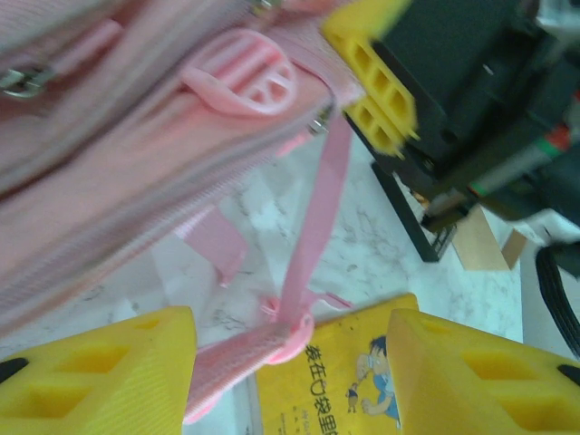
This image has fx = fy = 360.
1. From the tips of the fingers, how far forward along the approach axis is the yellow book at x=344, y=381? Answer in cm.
13.1
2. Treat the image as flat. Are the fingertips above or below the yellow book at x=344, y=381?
above
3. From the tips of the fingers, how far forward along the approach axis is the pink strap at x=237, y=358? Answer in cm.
5.7
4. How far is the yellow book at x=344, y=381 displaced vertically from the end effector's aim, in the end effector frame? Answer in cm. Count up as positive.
-20.6
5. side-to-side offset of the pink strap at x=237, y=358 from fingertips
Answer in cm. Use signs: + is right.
-2.9
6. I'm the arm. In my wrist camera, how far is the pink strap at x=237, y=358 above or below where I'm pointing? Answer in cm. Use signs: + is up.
-8.5
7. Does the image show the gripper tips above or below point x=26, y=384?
above
